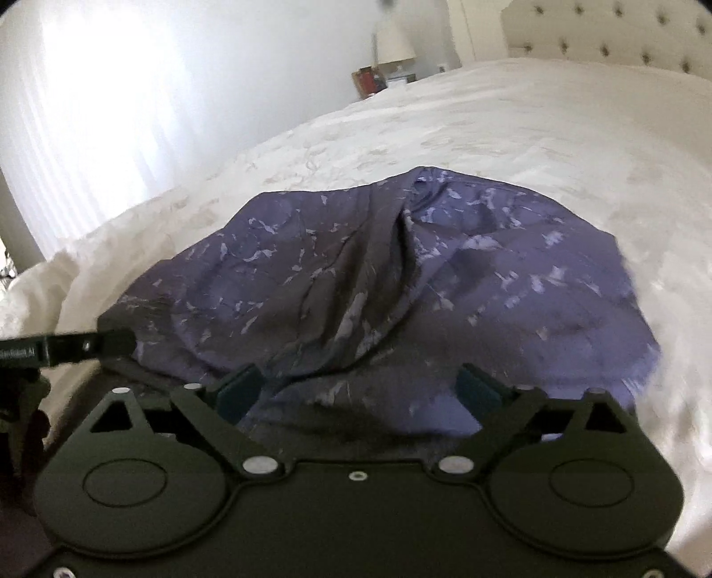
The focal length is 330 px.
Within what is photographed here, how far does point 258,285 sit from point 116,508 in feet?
0.721

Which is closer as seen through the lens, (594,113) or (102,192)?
(594,113)

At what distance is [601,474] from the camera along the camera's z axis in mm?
45

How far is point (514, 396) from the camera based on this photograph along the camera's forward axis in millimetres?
92

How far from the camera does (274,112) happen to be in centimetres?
136.3

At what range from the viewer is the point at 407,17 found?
104.6cm

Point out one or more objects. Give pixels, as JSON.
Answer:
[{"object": "bed", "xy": [534, 134]}]

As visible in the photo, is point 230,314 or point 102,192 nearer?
point 230,314

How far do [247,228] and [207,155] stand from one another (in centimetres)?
128.2

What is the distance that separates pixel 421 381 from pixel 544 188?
0.259 meters

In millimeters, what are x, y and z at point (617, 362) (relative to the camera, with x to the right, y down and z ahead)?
(123, 31, 123)

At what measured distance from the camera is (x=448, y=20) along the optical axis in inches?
36.84

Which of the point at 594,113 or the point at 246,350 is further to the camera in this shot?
the point at 594,113

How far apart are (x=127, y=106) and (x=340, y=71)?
1.038 metres

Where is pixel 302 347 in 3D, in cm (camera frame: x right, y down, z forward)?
(-3.5, 2.9, 18.9)

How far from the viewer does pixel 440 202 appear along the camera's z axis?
27.2 centimetres

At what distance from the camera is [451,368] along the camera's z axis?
0.160 metres

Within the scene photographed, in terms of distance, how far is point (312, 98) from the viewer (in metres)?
1.421
